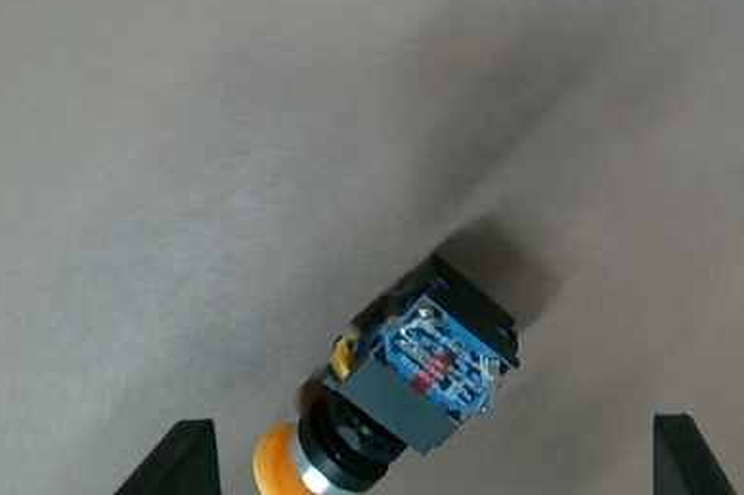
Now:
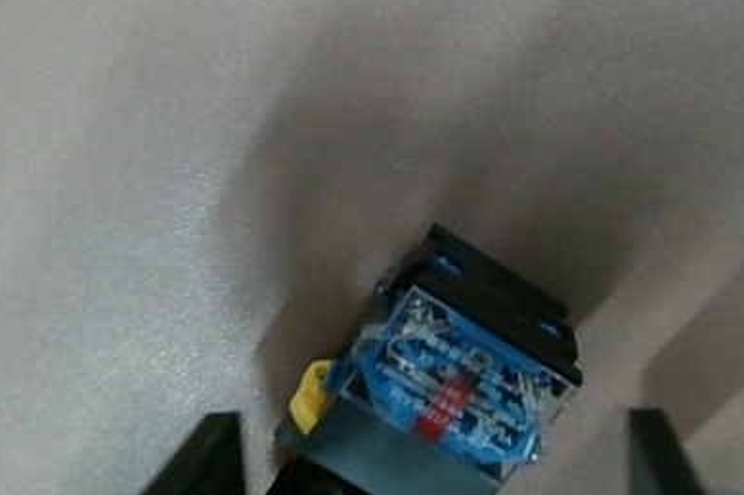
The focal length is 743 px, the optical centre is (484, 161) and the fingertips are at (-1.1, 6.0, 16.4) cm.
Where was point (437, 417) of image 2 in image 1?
[426, 378]
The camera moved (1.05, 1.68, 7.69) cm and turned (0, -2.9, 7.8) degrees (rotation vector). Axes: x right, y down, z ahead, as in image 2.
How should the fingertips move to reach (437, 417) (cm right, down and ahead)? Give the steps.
Same point in image 1: (426, 378)
Lens distortion: small
With the camera's turn undone = (426, 378) rotated by (0, 2.9, -7.8) degrees = (494, 381)
Disparity in x = 494 - 437 = 57 px
Pixels from centre = 494 - 484 = 10 px
Depth = (focal length * move right - pixels from centre * move ahead) / disparity = (743 * 1.05 - 10 * 7.69) / 57 = (780.15 - 76.9) / 57 = 703.25 / 57 = 12.3 cm
Right of the camera = (x - centre x) * depth / focal length = (437 - 484) * 12.3 / 743 = -0.8 cm
Down from the camera = (y - centre y) * depth / focal length = (417 - 161) * 12.3 / 743 = 4.2 cm
Offset = (right, down, depth) - fingertips = (-0.8, 4.2, 12.3) - (-1.1, 6.0, 16.4) = (0.3, -1.8, -4.1) cm
Between the fingers? no
